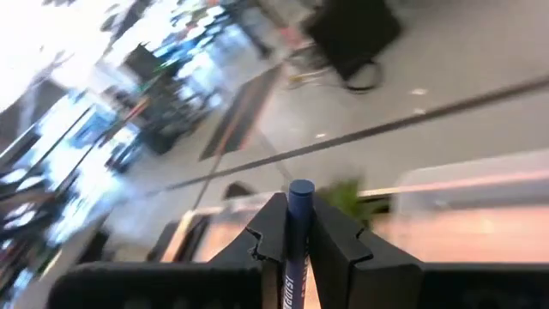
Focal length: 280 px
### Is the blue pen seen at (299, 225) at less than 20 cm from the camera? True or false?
True.

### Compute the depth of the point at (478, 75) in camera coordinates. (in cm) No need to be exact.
152 cm.

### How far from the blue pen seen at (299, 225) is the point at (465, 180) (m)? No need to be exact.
0.27 m.

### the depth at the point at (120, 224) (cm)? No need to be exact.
411 cm.

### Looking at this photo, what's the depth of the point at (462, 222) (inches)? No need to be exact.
13 in.

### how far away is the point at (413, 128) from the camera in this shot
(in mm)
1586 mm.

